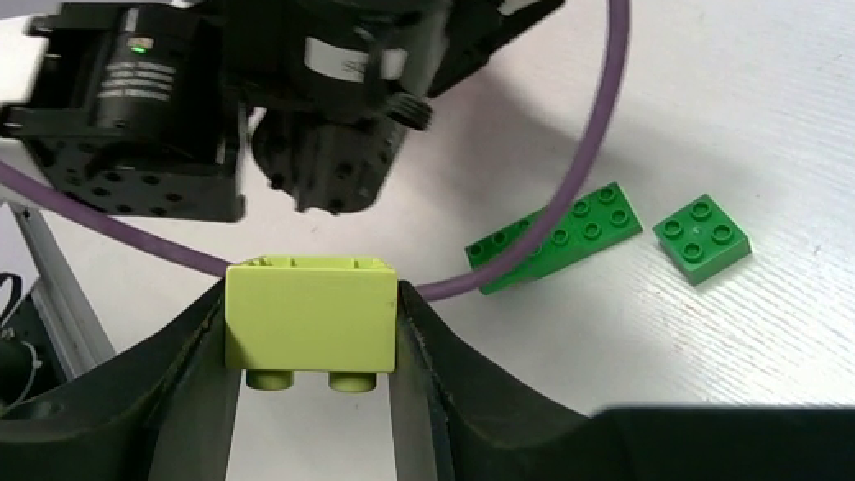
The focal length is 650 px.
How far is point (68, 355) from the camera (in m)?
0.624
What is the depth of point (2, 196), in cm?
26.5
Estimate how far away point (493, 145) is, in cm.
43.7
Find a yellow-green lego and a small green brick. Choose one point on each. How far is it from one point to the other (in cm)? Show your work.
Yellow-green lego: at (317, 314), depth ≈ 12.2 cm
Small green brick: at (699, 237), depth ≈ 31.8 cm
Difference in the image plane ≈ 18.2 cm
Depth difference = 31.8 − 12.2 = 19.6 cm
Straight-line distance = √(difference in the image plane² + depth difference²) = √(18.2² + 19.6²) = 26.7 cm
